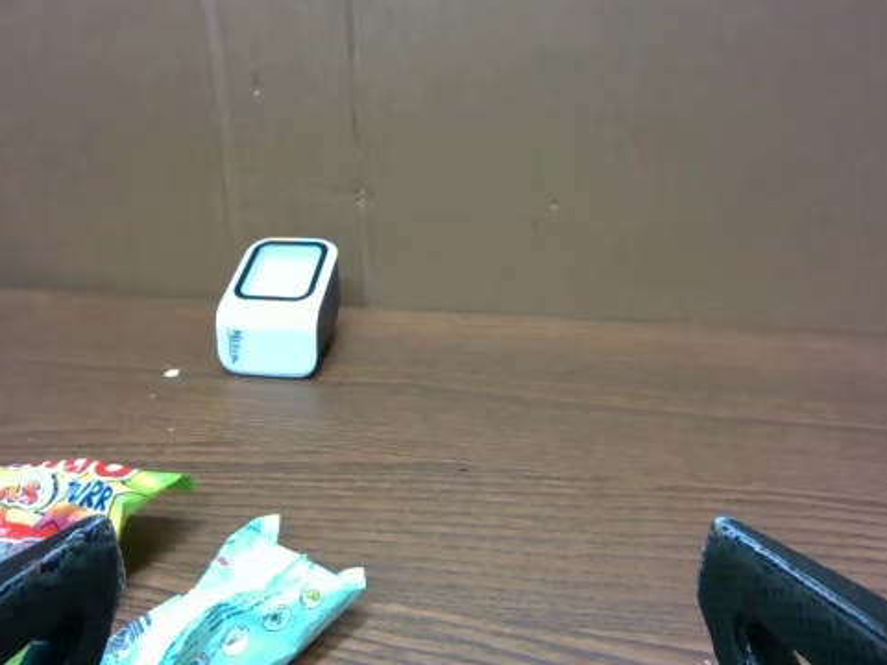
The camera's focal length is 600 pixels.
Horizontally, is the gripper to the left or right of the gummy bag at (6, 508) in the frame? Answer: right
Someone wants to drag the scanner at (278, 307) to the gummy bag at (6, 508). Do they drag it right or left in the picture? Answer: left
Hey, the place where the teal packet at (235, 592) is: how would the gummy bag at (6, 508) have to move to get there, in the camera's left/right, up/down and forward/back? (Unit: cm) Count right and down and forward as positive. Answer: +13.5, +2.0, -5.2
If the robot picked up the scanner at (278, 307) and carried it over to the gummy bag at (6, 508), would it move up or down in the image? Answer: down
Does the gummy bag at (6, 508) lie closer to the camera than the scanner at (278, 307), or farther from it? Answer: closer
